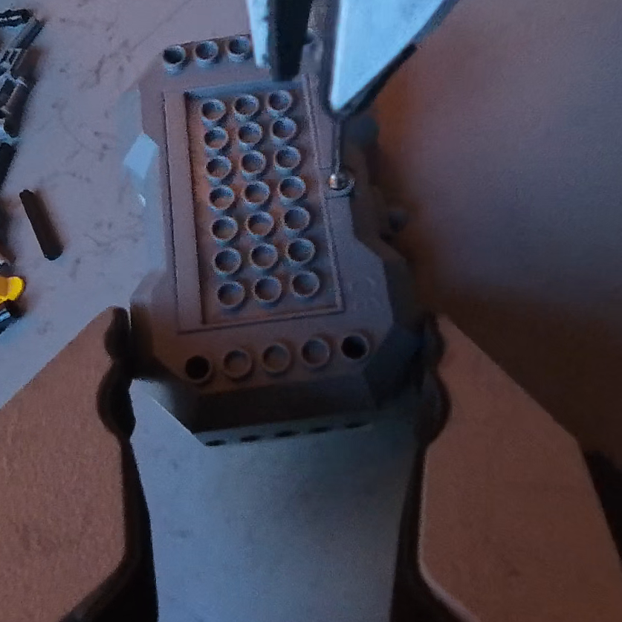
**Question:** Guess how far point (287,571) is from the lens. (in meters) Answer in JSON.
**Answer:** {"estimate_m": 0.145}

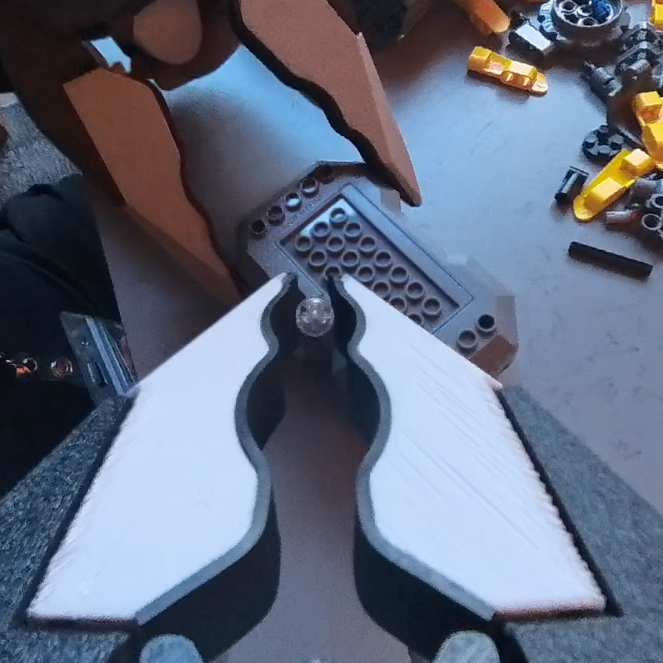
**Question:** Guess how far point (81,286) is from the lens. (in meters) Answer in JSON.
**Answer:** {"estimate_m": 0.343}

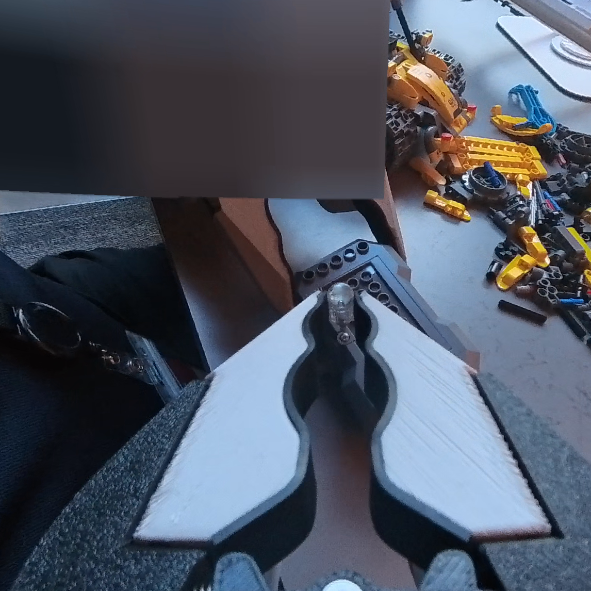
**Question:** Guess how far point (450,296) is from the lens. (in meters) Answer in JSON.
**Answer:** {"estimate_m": 0.261}

